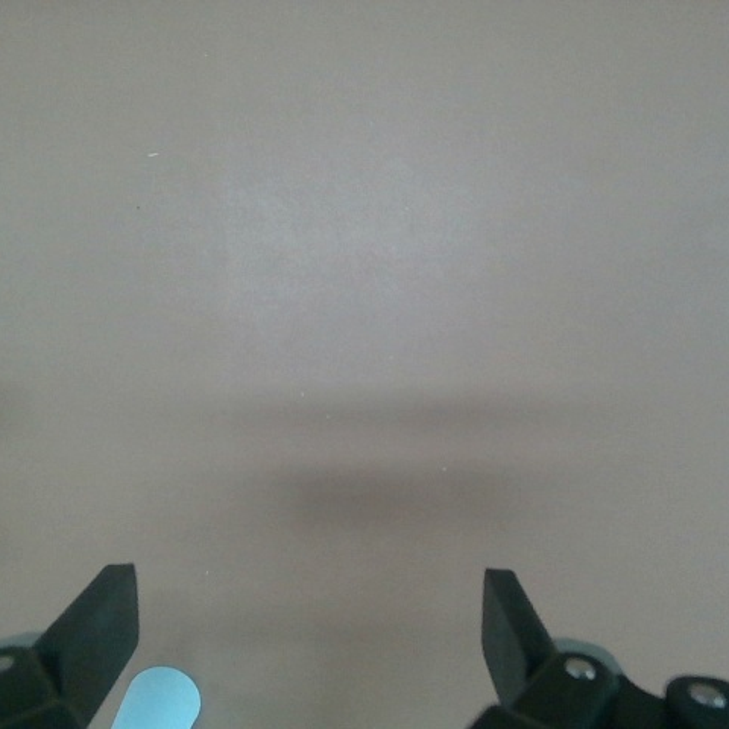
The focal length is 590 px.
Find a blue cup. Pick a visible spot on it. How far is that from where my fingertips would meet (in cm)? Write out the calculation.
Where the fingertips would meet: at (315, 580), depth ≈ 16.4 cm
Blue cup: at (157, 702), depth ≈ 55.3 cm
Ahead = object depth - fingertip depth = 55.3 - 16.4 = 38.9 cm
Right of the fingertips ≈ -17.7 cm
Down from the fingertips ≈ 25.9 cm
Distance = sqrt(ahead^2 + right^2 + down^2) = sqrt(38.9^2 + (-17.7)^2 + 25.9^2) = 50.0 cm
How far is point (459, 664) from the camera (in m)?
0.59
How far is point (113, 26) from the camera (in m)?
0.53
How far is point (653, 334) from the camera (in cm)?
55.3
